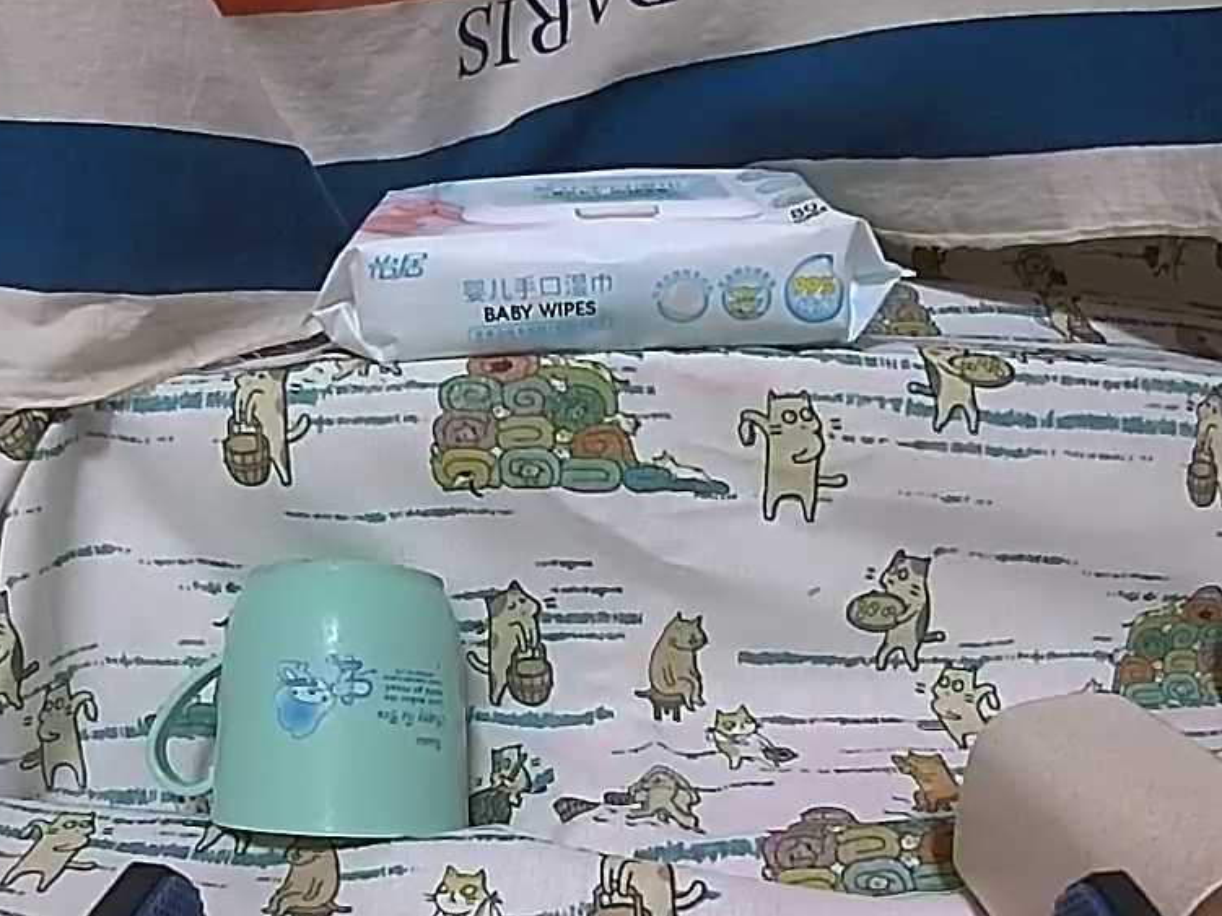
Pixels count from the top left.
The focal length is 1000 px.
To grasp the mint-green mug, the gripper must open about 9 cm.
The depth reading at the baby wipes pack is 34 cm.
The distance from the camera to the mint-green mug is 30 cm.
